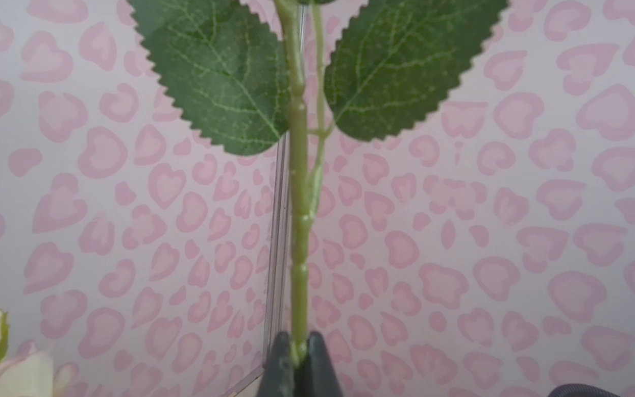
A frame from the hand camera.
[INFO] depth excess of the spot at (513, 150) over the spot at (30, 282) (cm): 14.0
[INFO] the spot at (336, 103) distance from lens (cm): 7.4
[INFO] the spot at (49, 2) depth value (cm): 40.1
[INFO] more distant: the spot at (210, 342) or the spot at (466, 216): spot at (210, 342)
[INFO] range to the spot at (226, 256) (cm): 74.7
